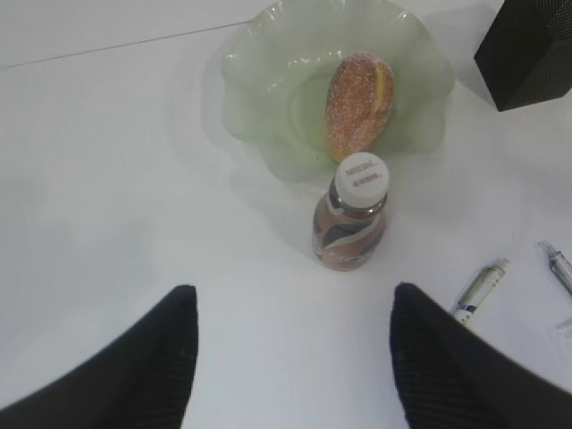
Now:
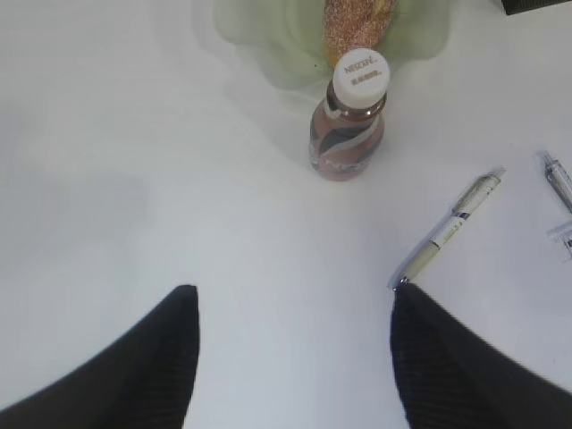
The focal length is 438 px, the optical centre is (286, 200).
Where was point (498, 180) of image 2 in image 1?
[502, 272]
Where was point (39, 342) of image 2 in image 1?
out of view
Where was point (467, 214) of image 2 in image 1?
[474, 307]
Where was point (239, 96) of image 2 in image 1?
[245, 186]
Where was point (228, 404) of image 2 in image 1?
out of view
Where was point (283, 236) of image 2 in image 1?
[286, 328]
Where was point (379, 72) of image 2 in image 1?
[379, 175]
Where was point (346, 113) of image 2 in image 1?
[348, 211]
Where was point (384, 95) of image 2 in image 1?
[385, 195]
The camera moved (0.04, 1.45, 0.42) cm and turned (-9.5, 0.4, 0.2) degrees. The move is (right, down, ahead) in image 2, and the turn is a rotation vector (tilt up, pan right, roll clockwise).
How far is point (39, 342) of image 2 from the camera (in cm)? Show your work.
Same point in image 1: out of view, so can't triangulate
Depth by eye ≈ 38.5 cm
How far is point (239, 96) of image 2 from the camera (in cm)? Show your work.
Same point in image 1: (245, 186)
Lens distortion: small
Without the rotation = (245, 186) rotated by (9.5, -0.4, -0.2) degrees = (241, 112)
Disparity in y = 112 - 96 = 16 px
Pixels from centre = 112 - 200 = -88 px
Depth = (focal length * move down - pixels from centre * move ahead) / disparity = (438 * 1.45 - (-88) * 0.42) / 16 = (635.1 - (-36.96)) / 16 = 672.06 / 16 = 42.0 cm
